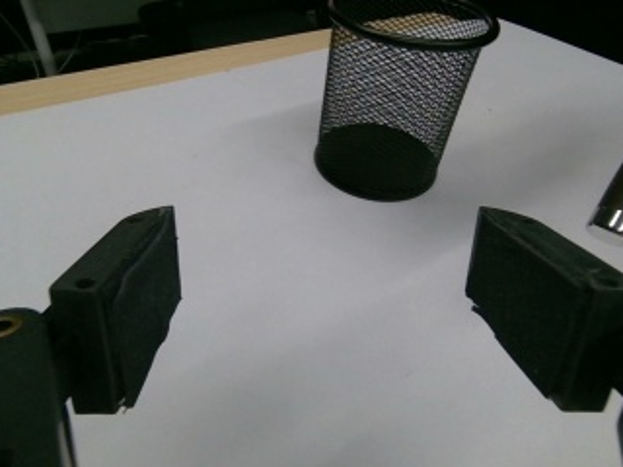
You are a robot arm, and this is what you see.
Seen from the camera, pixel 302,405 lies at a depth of 7 inches.
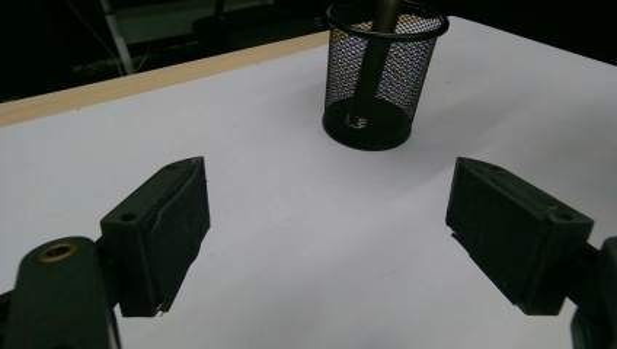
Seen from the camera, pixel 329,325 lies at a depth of 7 inches.
